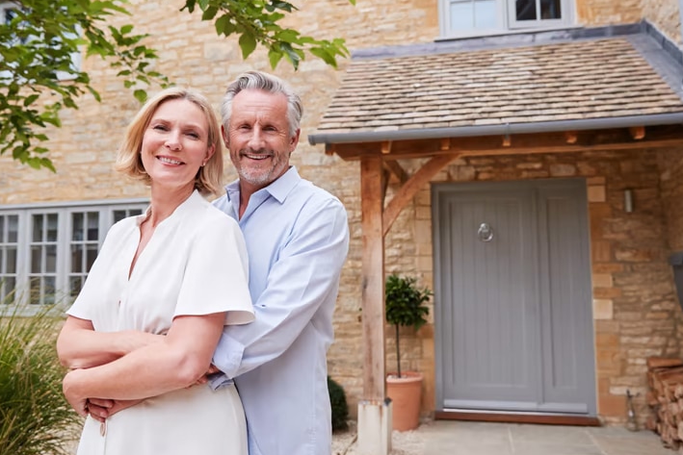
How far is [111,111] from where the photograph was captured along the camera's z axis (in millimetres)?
7298

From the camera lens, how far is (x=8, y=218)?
299 inches

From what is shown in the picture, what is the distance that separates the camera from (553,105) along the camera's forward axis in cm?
472

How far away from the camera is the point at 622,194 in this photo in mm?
5845

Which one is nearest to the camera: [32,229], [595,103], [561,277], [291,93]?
[291,93]

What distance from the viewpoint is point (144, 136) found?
1.48 meters

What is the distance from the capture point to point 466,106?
195 inches

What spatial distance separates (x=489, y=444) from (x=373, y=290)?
1839 mm

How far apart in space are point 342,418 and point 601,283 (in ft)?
9.89

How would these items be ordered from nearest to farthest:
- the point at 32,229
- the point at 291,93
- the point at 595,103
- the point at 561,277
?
1. the point at 291,93
2. the point at 595,103
3. the point at 561,277
4. the point at 32,229

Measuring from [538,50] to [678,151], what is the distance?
1726 millimetres

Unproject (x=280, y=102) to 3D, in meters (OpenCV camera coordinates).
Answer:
(-0.17, -0.35, 1.59)

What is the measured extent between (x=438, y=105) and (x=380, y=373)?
2.41 meters

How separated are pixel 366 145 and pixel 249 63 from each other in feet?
8.81

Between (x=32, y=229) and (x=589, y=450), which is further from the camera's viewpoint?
(x=32, y=229)

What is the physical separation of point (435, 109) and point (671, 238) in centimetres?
274

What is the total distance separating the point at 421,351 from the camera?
6122mm

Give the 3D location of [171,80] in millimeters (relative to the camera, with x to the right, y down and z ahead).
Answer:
(-2089, -1817, 7042)

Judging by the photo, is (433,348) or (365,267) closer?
(365,267)

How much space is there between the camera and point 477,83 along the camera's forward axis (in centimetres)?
543

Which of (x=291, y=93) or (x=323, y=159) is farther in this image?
(x=323, y=159)

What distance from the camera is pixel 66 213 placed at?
7.33 meters

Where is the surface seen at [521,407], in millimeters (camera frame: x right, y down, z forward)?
(1906, 1906, 6010)
